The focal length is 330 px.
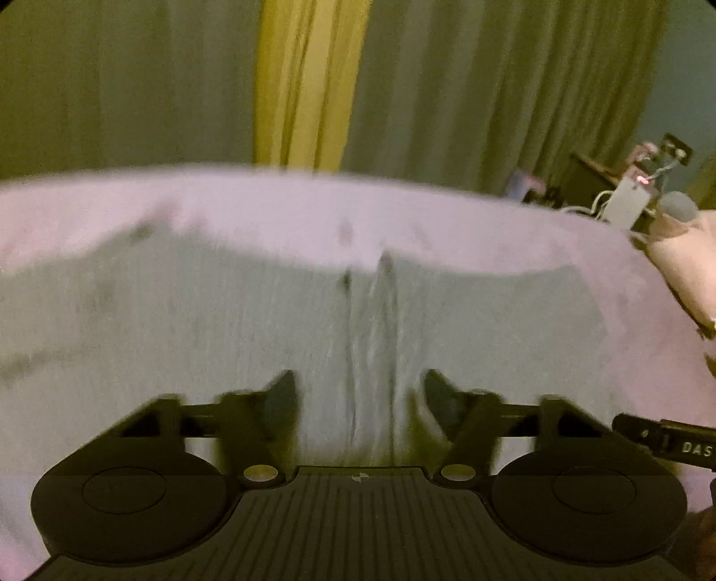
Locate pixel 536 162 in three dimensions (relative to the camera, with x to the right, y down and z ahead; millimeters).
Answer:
(713, -540, 1098)

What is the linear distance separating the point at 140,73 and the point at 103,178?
0.761m

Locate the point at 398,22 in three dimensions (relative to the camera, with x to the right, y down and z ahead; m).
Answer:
(0.127, -0.835, 0.739)

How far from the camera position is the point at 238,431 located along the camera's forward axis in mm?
76

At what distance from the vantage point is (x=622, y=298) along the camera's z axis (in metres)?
0.343

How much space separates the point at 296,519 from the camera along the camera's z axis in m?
0.049

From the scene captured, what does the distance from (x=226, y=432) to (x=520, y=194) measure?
3.715 feet

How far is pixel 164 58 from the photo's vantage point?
68.8cm

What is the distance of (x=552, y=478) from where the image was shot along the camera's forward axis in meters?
0.052

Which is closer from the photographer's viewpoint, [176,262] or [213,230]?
[176,262]

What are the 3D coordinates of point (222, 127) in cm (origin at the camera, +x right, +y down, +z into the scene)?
(-42.5, -54.9, 90.2)

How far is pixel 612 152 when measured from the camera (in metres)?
1.048

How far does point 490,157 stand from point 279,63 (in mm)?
800

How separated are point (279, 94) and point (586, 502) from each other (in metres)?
1.062

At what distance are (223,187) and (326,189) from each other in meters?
0.115

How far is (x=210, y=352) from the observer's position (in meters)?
0.186

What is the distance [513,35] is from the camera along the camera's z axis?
2.442ft

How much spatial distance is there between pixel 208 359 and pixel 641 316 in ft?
1.622

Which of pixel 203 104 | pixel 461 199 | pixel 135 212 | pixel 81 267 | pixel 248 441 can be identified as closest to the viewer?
pixel 248 441

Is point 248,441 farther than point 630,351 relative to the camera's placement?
No

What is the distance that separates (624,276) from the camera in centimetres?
39.3

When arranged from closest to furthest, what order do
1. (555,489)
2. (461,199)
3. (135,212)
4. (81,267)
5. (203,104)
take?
(555,489)
(81,267)
(135,212)
(461,199)
(203,104)

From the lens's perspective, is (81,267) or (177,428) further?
(81,267)
